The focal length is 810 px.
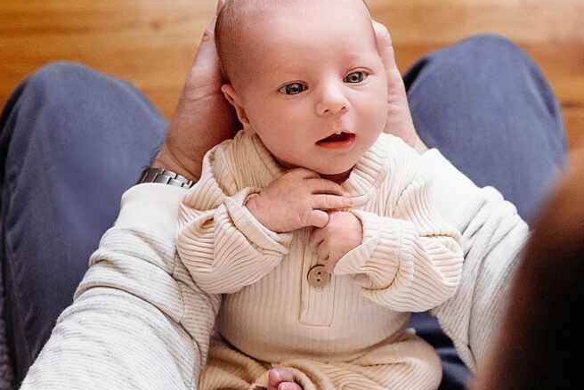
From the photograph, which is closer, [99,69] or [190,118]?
[190,118]

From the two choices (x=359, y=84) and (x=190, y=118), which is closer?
(x=359, y=84)

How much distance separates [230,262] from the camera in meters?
0.65

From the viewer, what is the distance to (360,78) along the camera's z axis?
0.62 meters

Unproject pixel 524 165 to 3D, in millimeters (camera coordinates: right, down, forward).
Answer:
(244, -31, 840)

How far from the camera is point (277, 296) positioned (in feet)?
2.24

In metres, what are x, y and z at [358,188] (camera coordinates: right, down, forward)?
(0.05, -0.01, 0.67)

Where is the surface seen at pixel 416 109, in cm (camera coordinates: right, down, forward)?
(14, -10, 90)

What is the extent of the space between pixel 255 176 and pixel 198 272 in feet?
0.31

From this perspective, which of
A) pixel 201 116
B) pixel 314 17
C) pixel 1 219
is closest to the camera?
pixel 314 17

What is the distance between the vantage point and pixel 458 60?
0.92 metres

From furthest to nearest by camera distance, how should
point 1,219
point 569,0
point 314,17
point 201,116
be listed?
point 569,0 > point 1,219 > point 201,116 > point 314,17

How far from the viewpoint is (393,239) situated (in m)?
0.62

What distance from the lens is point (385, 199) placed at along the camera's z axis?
0.67 m

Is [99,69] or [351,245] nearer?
[351,245]

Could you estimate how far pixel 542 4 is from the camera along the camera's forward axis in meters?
1.20

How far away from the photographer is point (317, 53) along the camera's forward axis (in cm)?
60

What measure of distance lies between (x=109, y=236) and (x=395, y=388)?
0.27m

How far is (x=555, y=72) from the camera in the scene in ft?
3.73

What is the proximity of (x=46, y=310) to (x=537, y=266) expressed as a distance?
2.03ft

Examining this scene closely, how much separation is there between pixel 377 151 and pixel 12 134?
1.52 feet

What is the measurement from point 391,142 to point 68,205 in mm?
350

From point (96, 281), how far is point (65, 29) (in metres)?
0.74
